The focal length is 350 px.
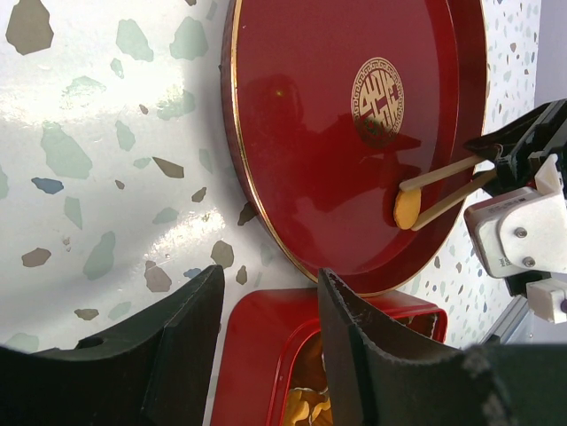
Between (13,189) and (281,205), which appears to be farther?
(281,205)

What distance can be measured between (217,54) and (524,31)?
18.76 inches

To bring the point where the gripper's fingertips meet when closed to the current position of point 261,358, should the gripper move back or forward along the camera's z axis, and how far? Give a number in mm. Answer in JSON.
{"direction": "forward", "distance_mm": 41}

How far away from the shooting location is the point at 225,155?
19.9cm

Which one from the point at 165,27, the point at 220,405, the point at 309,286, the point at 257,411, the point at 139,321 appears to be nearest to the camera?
the point at 139,321

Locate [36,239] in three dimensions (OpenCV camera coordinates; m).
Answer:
(-0.109, 0.010, 0.147)

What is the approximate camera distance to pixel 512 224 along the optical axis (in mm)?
184

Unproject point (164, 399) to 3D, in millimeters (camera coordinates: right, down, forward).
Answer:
(-27, 39, 73)

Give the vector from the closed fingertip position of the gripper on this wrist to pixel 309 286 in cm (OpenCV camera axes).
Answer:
(2.4, 2.9, 11.2)

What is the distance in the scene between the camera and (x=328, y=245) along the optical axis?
262 mm

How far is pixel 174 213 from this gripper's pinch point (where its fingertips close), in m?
0.07

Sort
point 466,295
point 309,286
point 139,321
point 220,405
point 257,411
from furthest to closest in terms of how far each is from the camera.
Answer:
1. point 466,295
2. point 309,286
3. point 220,405
4. point 257,411
5. point 139,321

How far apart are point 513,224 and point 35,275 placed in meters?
0.23

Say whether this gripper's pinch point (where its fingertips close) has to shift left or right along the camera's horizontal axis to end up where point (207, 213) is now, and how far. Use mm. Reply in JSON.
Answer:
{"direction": "left", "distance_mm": 39}

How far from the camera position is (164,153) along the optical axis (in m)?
0.18

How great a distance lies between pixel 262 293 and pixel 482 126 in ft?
0.95

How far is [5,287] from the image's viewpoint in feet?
0.47

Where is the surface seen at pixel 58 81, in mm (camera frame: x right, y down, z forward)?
(-97, -56, 143)

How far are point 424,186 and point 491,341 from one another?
14.58 inches

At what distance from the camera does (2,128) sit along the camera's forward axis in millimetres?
134

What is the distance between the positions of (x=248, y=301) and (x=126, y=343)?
0.498 ft

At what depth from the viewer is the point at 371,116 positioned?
0.27m

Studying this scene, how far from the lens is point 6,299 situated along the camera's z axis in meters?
0.14

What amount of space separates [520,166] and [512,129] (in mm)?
76

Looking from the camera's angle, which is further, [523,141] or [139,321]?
[523,141]

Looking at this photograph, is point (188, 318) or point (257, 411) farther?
point (257, 411)

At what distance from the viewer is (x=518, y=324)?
0.64 m
